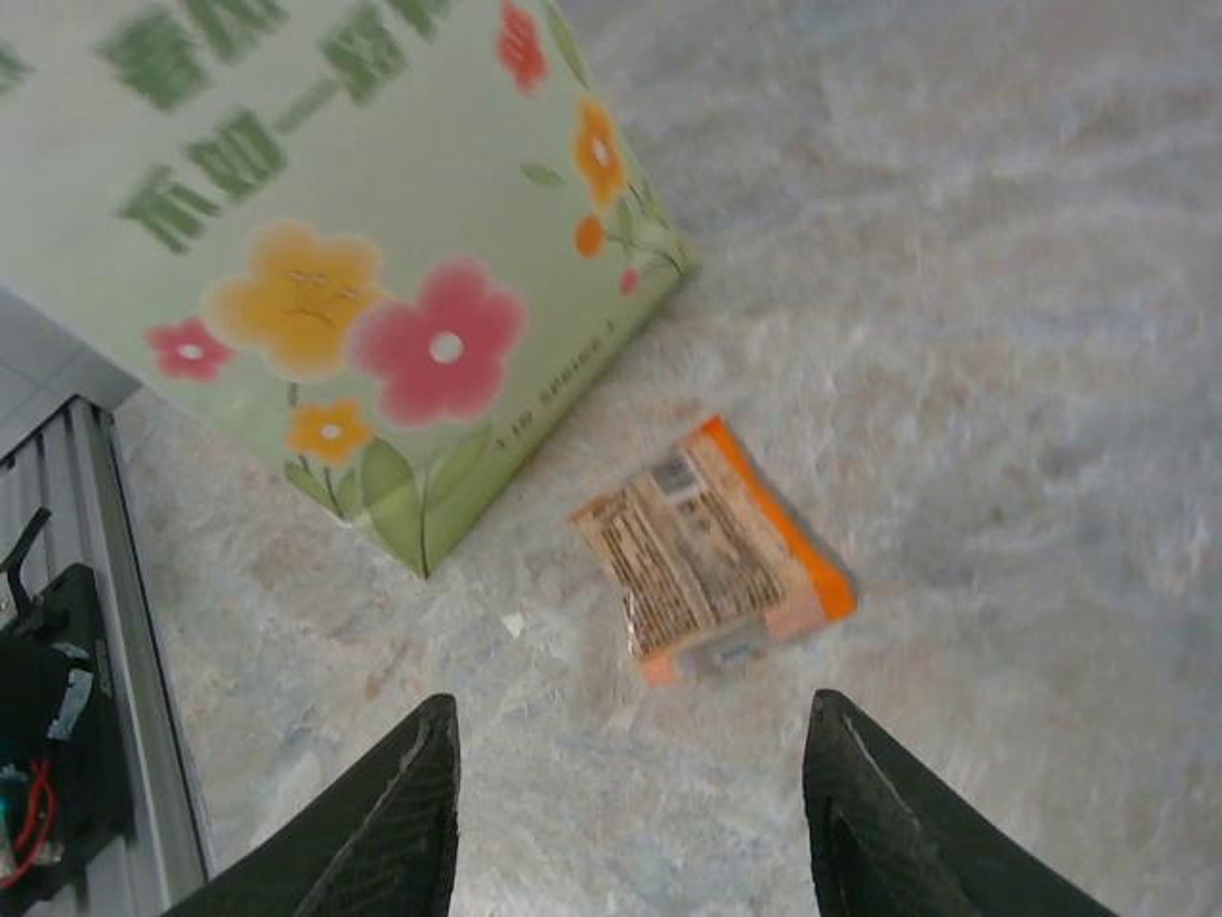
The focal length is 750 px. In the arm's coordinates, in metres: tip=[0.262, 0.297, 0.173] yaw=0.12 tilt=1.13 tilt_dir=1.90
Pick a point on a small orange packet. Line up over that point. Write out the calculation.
Small orange packet: pixel (718, 574)
Going straight down, the gripper lands at: (859, 883)
Error right in the image ≈ -0.027 m
Error up in the image ≈ 0.093 m
Image right, in the arm's axes = (cos(yaw), sin(yaw)) = (cos(0.12), sin(0.12)) = (0.993, 0.120)
Image up, in the arm's axes = (-sin(yaw), cos(yaw)) = (-0.120, 0.993)
Move = error right × image right + error up × image up = -0.027 × (0.993, 0.120) + 0.093 × (-0.120, 0.993) = (-0.038, 0.089) m
Goal = tip + move = (0.262, 0.297) + (-0.038, 0.089) = (0.224, 0.386) m
Distance to move = √((-0.038)² + 0.089²) = 0.097 m
Lined up before moving (within 0.02 m)? 0.097 ≥ 0.02, so no
